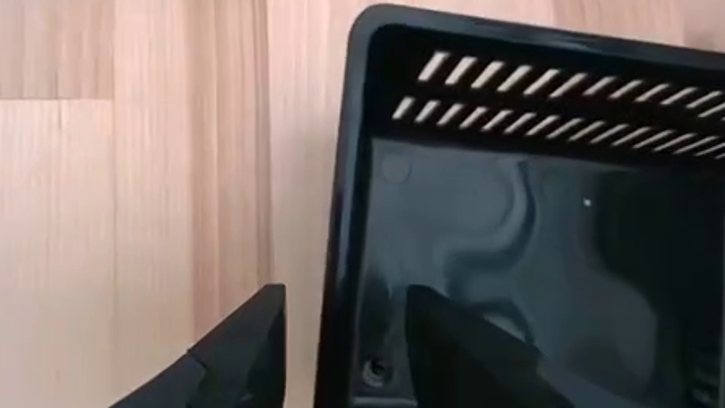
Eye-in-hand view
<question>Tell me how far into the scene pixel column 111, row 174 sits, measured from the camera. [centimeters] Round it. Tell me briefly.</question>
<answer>The distance from the camera to pixel column 111, row 174 is 15cm.</answer>
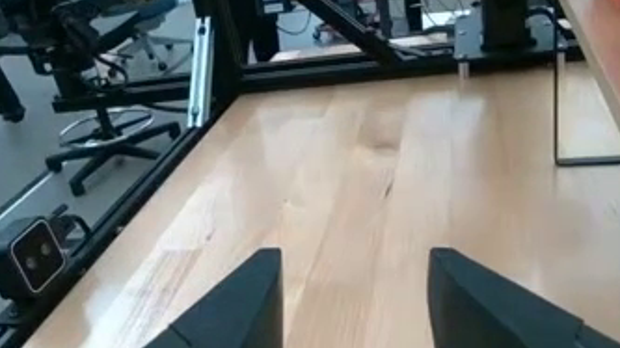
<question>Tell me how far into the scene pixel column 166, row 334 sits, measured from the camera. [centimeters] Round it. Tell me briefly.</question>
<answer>The distance from the camera to pixel column 166, row 334 is 7cm.</answer>
